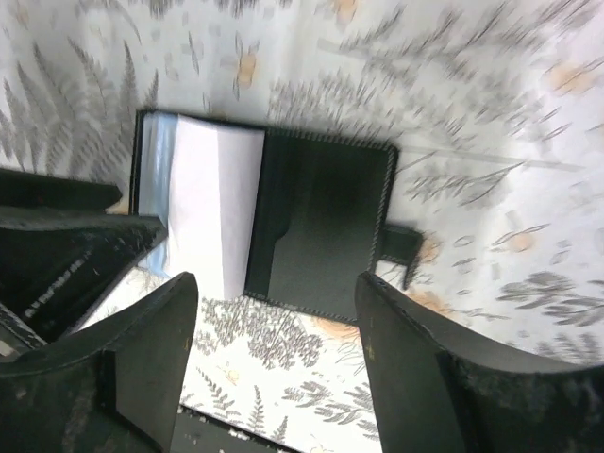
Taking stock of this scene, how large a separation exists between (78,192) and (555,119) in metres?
0.255

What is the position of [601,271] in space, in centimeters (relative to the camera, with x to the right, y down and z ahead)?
(14.2, 2.1, 20.0)

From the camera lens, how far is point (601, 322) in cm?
20.5

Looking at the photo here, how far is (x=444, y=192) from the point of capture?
8.34 inches

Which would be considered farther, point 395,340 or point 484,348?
point 395,340

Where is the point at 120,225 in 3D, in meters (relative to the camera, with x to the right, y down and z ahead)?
(-0.089, -0.001, 0.194)

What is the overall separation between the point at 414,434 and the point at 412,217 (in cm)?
14.3

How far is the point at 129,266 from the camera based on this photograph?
0.670ft

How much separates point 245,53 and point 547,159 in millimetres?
162

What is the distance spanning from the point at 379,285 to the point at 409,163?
0.344 feet

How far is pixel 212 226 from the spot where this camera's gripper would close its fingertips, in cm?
8.5

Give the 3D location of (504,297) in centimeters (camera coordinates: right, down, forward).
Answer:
(10.3, 3.7, 21.4)

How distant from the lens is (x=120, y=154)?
25.7 cm

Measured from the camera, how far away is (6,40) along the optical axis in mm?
263

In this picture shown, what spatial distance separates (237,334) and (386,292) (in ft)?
0.534

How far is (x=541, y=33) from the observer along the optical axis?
0.617ft

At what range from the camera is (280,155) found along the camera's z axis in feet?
0.748

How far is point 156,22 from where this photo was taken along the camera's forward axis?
0.233 metres

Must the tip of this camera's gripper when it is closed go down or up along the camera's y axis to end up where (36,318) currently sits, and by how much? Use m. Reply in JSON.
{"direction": "down", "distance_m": 0.021}

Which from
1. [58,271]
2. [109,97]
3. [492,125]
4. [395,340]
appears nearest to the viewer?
[395,340]

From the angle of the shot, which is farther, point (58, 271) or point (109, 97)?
point (109, 97)

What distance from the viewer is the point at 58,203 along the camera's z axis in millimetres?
228

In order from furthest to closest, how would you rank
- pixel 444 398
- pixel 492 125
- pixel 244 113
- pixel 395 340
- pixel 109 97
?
pixel 109 97, pixel 244 113, pixel 492 125, pixel 395 340, pixel 444 398

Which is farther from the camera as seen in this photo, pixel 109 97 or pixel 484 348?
pixel 109 97

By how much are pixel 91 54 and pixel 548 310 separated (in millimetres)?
299

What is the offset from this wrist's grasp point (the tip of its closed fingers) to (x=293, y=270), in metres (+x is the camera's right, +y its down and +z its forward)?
(0.004, 0.005, 0.087)

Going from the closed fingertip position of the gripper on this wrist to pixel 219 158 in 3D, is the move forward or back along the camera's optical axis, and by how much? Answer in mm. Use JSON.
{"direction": "forward", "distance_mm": 61}
